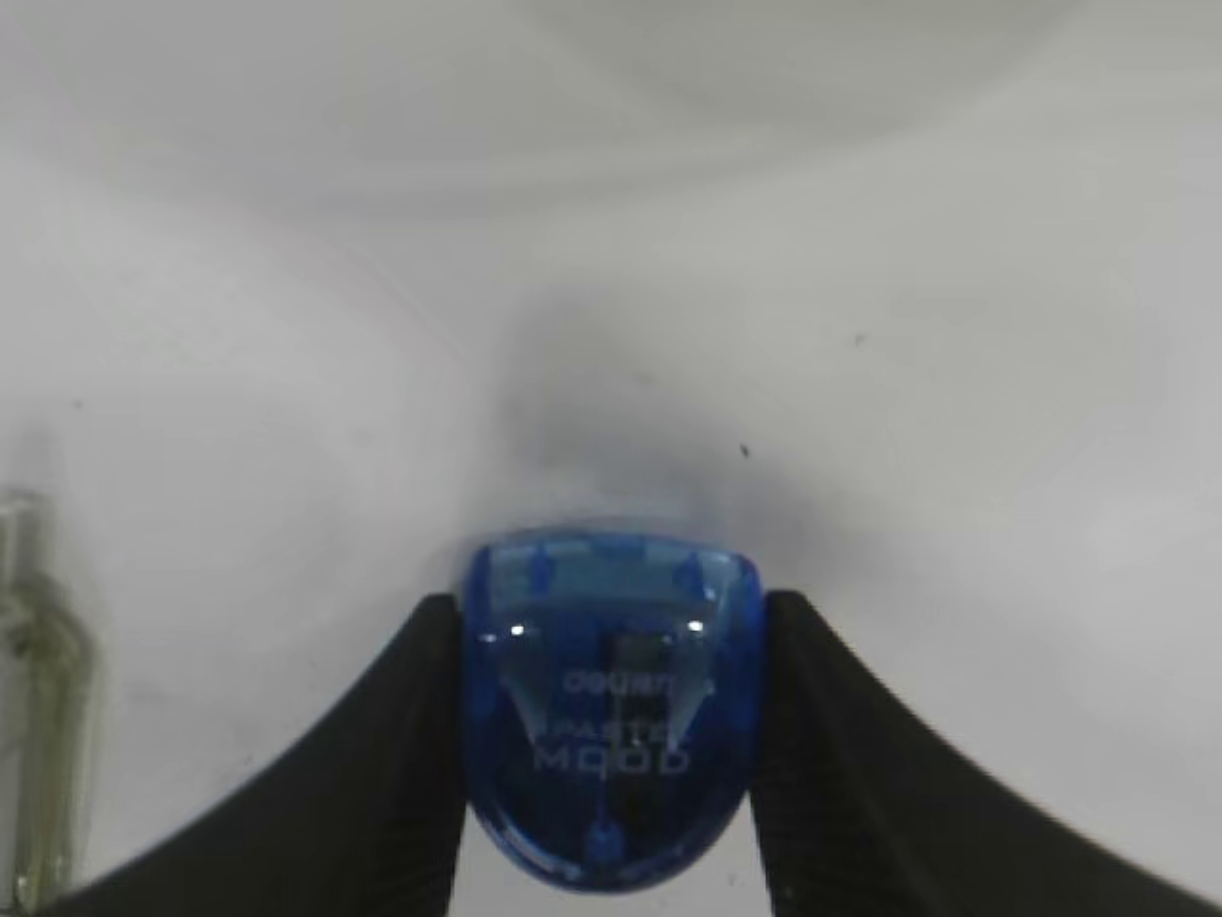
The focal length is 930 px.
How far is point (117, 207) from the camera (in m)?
0.109
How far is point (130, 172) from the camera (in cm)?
10.9
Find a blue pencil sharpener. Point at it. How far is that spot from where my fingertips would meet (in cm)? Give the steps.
Where the fingertips would meet: pixel (605, 619), depth ≈ 12.1 cm
Blue pencil sharpener: pixel (608, 755), depth ≈ 10.5 cm
Ahead = object depth − fingertip depth = 10.5 − 12.1 = -1.6 cm
Right of the fingertips ≈ 0.0 cm
Down from the fingertips ≈ 1.2 cm
Straight-line distance = √(ahead² + right² + down²) = √((-1.6)² + 0.0² + 1.2²) = 2.0 cm
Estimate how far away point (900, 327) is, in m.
0.122
